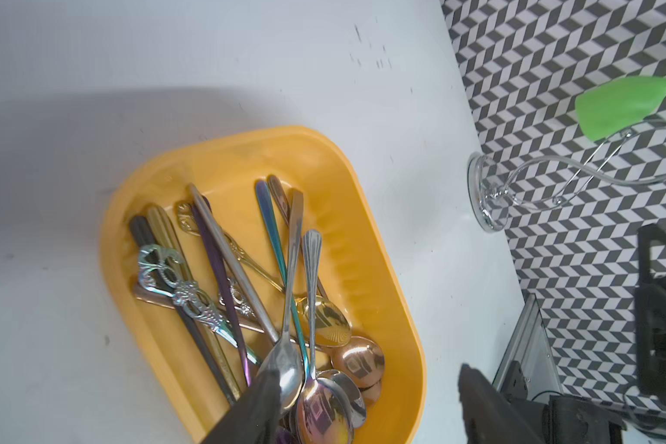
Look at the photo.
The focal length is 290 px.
left or right of the gripper, the spoon at (292, 274)?
Answer:
left
Along the gripper's forward direction, how far do the fingertips have left to the spoon at (292, 274)? (Unit: meters)
Answer:
0.140 m
